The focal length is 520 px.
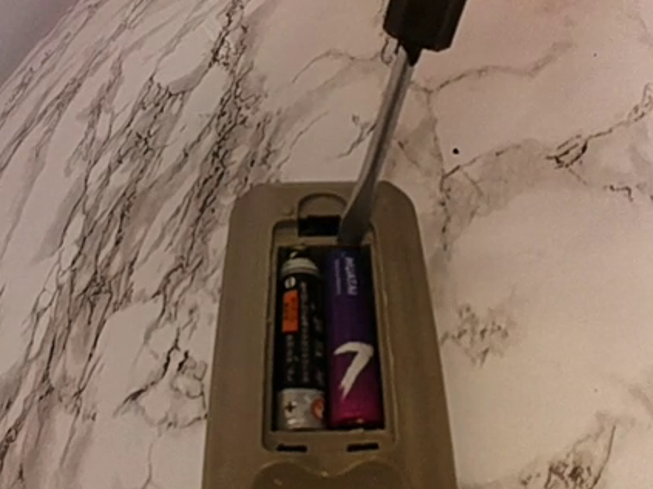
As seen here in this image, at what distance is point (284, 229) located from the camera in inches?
4.94

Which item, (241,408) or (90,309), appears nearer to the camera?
(241,408)

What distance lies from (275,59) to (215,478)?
198 mm

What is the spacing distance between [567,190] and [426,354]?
0.213 ft

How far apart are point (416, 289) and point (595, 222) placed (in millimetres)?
52

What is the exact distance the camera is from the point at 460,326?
124 millimetres

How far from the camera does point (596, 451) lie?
0.094 m

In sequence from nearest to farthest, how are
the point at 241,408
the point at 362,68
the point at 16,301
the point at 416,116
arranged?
the point at 241,408 → the point at 416,116 → the point at 362,68 → the point at 16,301

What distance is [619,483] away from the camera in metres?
0.087

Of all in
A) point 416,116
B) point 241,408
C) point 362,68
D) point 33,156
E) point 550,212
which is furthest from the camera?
point 33,156

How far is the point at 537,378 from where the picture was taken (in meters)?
0.108

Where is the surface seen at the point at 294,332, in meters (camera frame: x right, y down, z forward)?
(-0.007, 0.018, 0.106)

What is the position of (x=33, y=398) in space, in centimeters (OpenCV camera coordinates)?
(-11.7, 6.1, 17.9)

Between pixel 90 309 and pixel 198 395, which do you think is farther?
pixel 90 309

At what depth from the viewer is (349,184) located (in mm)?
132

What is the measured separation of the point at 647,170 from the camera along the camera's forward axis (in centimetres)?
12.3

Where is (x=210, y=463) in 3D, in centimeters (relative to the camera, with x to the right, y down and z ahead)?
(-2.1, 4.1, 8.9)

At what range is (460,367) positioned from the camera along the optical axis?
118mm

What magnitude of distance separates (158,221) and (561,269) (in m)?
0.151

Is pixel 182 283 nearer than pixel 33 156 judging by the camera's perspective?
Yes

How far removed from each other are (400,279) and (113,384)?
0.358 ft

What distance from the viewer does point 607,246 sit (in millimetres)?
118

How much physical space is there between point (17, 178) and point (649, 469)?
0.366 metres
